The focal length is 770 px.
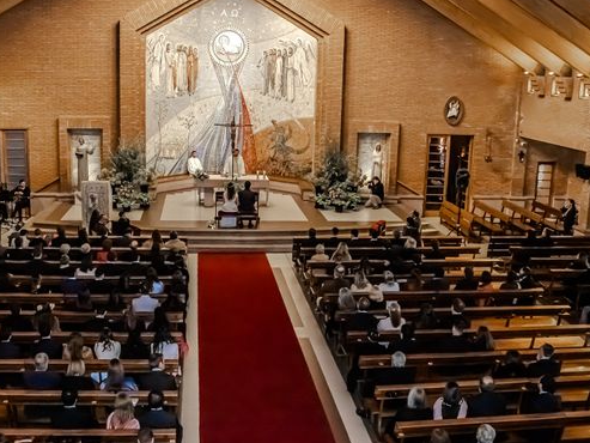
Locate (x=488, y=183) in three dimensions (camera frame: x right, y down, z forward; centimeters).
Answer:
(579, -113, 2316)

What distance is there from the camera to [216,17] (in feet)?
73.1

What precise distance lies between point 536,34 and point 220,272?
9304 mm

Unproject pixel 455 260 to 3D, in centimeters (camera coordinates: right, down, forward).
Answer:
(298, 72, 1438)

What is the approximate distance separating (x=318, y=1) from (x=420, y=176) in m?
5.86

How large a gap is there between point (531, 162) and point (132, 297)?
15498 millimetres

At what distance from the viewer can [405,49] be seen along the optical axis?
2230 centimetres

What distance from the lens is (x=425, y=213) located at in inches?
912

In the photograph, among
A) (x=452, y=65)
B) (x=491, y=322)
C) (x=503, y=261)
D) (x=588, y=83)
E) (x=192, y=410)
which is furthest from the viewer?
(x=452, y=65)

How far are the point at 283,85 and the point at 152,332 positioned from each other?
1440 centimetres

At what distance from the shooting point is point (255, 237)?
17.0 metres

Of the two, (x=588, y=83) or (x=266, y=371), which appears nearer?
(x=266, y=371)

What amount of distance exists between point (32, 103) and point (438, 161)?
38.9 ft

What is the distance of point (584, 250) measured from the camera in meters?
15.5

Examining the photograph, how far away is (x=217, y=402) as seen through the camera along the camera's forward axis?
9.17 m

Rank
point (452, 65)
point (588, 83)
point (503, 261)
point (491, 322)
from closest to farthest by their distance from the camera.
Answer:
point (491, 322), point (503, 261), point (588, 83), point (452, 65)

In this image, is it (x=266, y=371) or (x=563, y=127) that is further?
(x=563, y=127)

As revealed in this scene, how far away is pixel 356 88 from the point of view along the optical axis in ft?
73.1

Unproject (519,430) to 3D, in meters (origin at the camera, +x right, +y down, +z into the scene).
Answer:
(2.27, 2.11, 7.85)

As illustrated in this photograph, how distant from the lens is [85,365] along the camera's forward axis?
8.32m

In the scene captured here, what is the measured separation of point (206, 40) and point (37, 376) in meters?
16.1

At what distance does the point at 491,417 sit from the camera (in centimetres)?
755

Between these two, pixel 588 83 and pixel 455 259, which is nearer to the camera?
pixel 455 259
